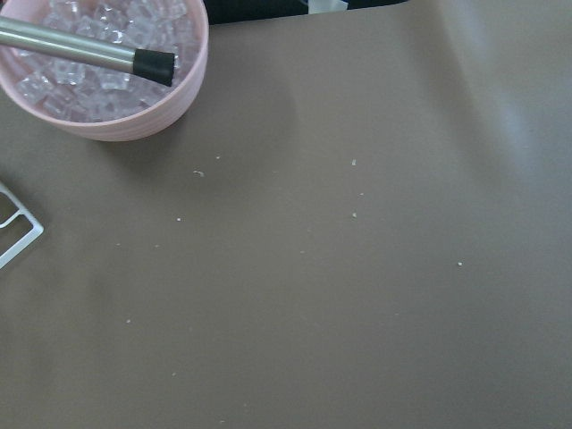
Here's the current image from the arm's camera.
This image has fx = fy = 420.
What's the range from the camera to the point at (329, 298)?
403 mm
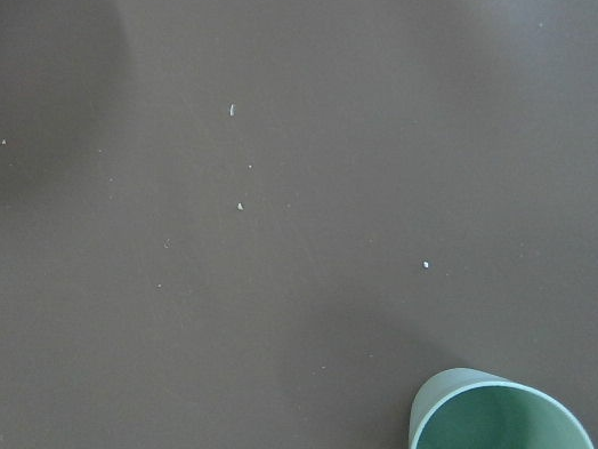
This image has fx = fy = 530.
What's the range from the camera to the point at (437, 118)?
310 mm
